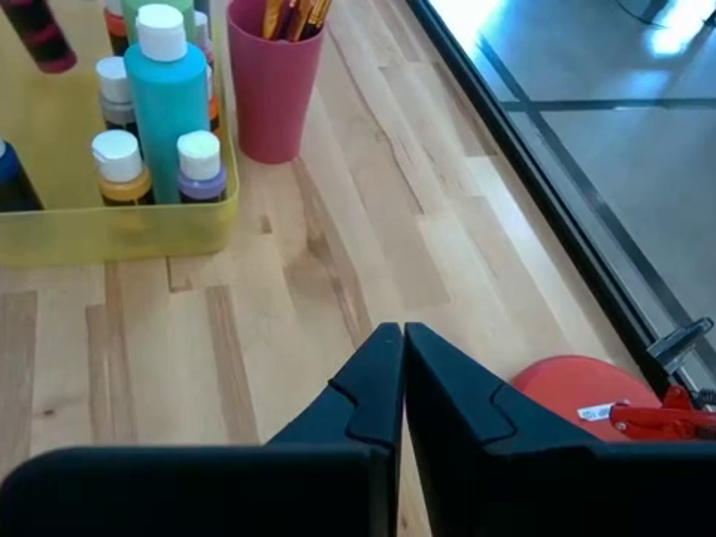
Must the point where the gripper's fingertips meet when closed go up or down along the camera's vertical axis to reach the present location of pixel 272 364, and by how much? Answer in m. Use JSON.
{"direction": "down", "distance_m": 0.051}

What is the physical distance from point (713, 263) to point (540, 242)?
1751 millimetres

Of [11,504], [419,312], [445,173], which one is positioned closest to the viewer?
[11,504]

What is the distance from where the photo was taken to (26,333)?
0.330m

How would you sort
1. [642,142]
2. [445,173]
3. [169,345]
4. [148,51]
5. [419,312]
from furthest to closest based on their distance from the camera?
[642,142] > [445,173] > [419,312] > [169,345] > [148,51]

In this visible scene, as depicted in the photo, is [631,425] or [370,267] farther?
[370,267]

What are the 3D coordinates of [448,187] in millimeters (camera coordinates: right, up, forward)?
(91, 82, 488)

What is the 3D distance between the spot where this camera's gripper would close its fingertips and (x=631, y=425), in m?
0.262

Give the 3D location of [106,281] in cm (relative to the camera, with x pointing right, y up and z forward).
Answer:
(-18.6, -0.9, 36.2)

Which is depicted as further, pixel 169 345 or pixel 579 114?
pixel 579 114

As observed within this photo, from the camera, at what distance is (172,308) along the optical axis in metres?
0.360

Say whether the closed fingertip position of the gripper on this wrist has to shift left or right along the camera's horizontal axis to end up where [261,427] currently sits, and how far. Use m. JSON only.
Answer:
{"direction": "left", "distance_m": 0.076}

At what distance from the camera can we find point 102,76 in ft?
1.133

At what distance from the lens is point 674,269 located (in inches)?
67.75

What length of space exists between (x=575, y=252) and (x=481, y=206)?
0.324 feet

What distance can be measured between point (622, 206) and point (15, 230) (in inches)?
78.75

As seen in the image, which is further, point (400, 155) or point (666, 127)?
point (666, 127)

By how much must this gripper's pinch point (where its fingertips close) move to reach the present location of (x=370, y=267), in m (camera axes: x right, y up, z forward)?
(-0.001, 0.018, 0.304)

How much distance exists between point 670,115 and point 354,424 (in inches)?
111.03

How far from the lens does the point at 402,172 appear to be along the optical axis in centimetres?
48.7

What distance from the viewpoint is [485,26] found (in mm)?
2463

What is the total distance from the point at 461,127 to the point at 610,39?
2701mm

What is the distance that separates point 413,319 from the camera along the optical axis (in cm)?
39.2

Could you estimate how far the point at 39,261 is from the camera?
352 millimetres

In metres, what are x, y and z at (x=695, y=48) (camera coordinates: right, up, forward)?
(1.987, 1.292, 2.780)

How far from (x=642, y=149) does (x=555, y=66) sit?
0.609m

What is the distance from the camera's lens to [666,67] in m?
2.584
